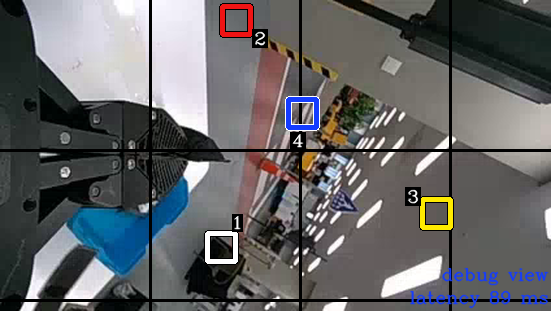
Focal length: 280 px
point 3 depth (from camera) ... 12.0 feet
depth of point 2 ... 7.2 feet
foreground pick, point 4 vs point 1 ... Point 1
